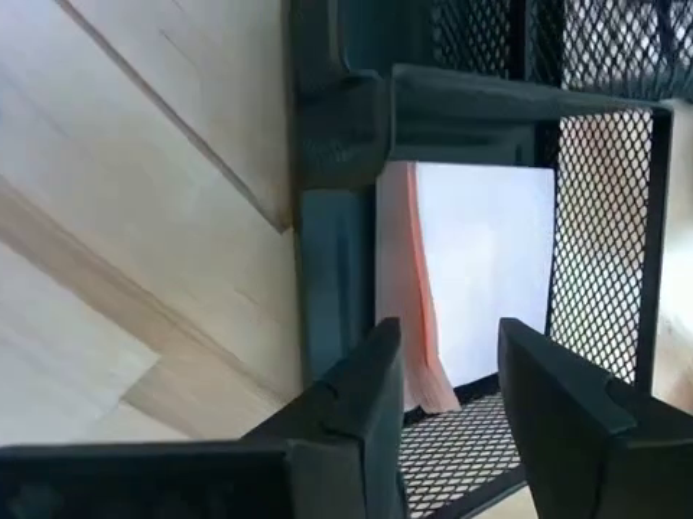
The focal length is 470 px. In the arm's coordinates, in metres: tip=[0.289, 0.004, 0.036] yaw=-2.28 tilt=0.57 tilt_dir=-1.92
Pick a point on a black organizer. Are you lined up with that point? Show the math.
Black organizer: at (439, 80)
Spot straight below the gripper: (380, 298)
Offset right in the picture ≈ -0.009 m (as if seen from straight overhead; perspective puts the point's pixel right of the landing spot)
Offset up in the picture ≈ 0.055 m
Picture right, in the arm's axes = (cos(yaw), sin(yaw)) = (cos(-2.28), sin(-2.28)) = (-0.651, -0.759)
Picture up, in the arm's axes = (-sin(yaw), cos(yaw)) = (0.759, -0.651)
Move = offset right · picture right + offset up · picture up = -0.009 · (-0.651, -0.759) + 0.055 · (0.759, -0.651) = (0.048, -0.029) m
Goal = tip + move = (0.289, 0.004) + (0.048, -0.029) = (0.337, -0.025) m
Length of the move = √(0.048² + (-0.029)²) = 0.056 m
Lined up (within 0.02 m)? 0.056 ≥ 0.02, so no
